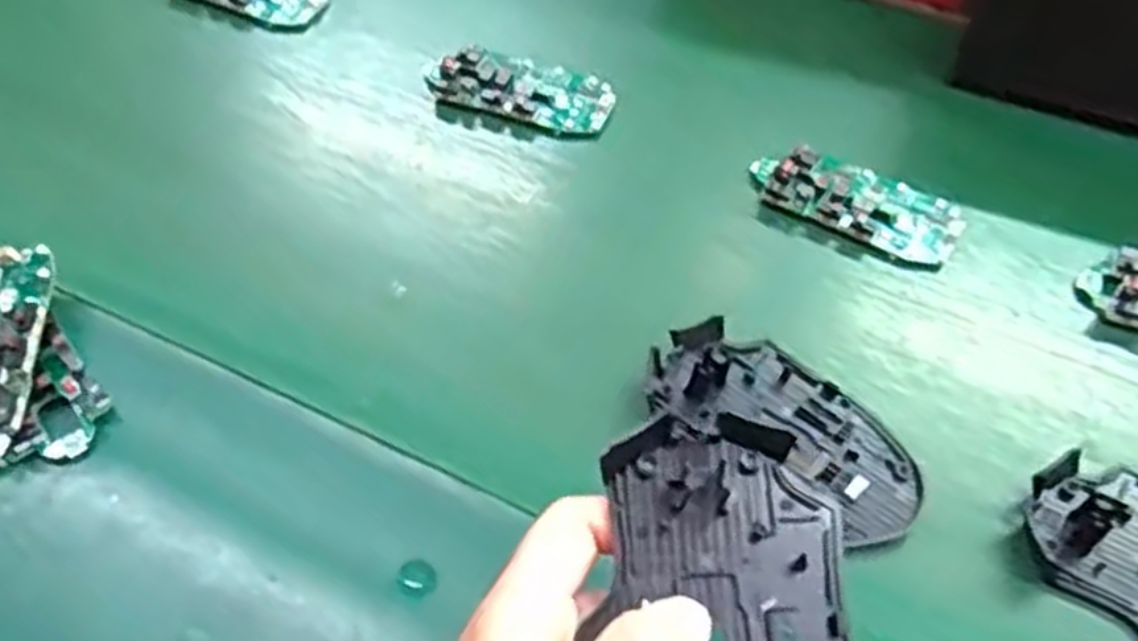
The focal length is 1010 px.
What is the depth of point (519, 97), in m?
0.520
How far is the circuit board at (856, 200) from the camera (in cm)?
48.0
